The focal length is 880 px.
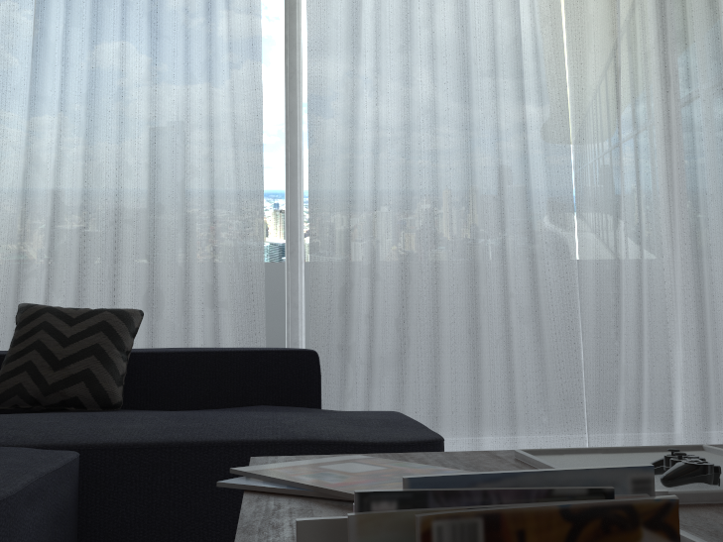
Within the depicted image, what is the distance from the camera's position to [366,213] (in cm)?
360

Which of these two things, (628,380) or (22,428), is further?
(628,380)

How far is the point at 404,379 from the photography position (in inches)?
138

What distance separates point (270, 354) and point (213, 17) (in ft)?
5.04

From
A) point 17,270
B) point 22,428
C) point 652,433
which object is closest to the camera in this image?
point 22,428

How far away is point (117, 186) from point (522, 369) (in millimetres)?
1807

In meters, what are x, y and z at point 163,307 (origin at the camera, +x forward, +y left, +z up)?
(3.51, 0.80, -0.15)

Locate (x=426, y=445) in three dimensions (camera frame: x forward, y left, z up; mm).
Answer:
(2094, -154, -410)

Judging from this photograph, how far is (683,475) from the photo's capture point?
3.36ft

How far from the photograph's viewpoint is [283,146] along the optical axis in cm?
373

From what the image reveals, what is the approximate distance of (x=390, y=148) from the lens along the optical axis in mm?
3651

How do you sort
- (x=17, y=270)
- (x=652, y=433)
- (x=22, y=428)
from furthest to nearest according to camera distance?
(x=652, y=433)
(x=17, y=270)
(x=22, y=428)

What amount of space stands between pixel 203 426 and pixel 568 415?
189 cm

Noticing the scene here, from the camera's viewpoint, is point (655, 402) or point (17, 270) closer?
point (17, 270)

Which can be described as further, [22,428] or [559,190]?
[559,190]

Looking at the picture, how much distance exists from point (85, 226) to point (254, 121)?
0.80 m

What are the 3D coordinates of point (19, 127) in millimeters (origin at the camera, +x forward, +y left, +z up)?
(3557, 1408, 592)

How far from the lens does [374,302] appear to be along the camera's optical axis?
3536mm

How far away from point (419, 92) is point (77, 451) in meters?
2.22

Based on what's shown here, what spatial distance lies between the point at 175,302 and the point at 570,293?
162 centimetres

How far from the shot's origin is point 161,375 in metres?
2.86

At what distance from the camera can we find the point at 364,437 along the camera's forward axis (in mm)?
2113

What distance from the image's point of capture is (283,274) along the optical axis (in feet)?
12.1
